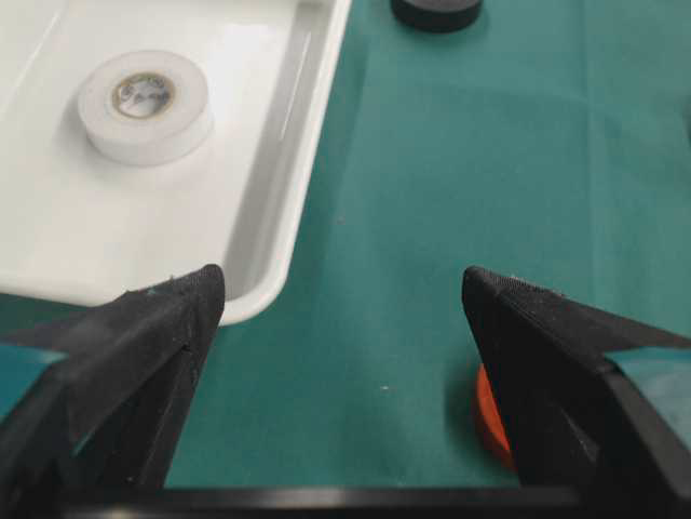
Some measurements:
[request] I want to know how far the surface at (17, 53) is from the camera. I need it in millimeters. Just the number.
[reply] 440
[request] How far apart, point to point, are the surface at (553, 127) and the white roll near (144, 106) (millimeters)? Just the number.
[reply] 252
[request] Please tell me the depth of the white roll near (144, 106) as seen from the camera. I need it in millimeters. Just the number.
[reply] 412
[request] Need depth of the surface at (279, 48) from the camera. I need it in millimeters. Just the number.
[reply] 457
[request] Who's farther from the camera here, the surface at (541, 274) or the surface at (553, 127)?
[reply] surface at (553, 127)
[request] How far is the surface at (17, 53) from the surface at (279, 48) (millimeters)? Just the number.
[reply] 168
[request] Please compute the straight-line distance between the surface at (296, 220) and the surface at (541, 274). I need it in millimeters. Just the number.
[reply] 139
